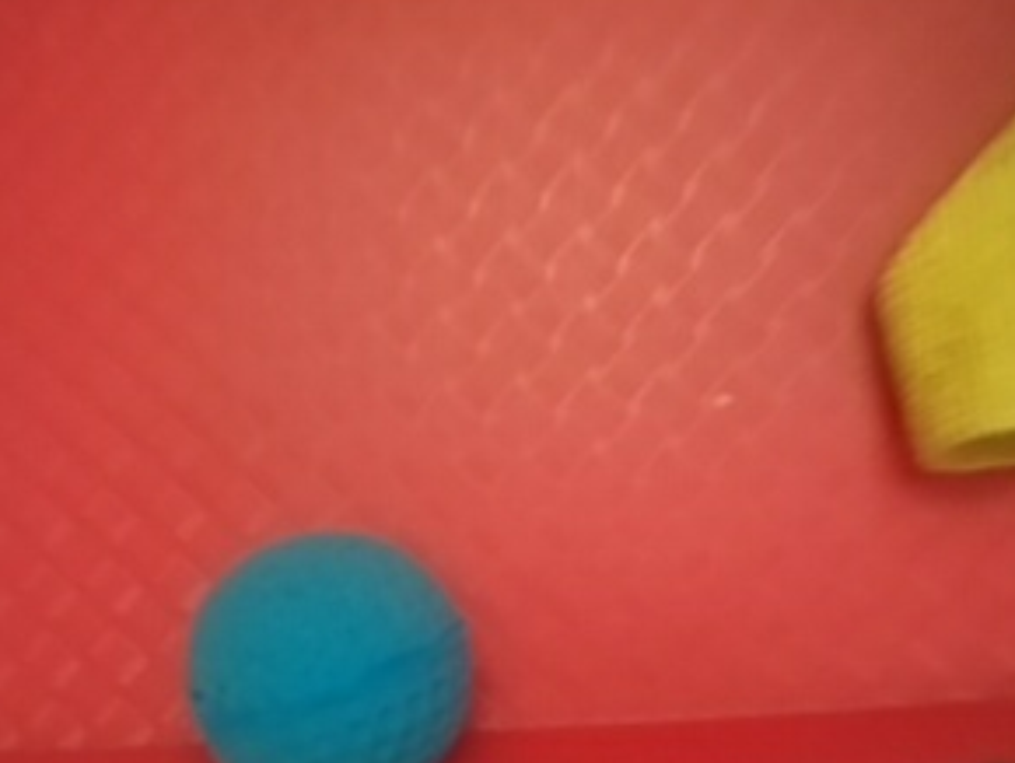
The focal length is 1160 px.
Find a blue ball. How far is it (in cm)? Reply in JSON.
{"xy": [327, 645], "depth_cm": 15.1}
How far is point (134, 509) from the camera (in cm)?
19.2
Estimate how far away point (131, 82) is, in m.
0.20
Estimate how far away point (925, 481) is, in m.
0.18
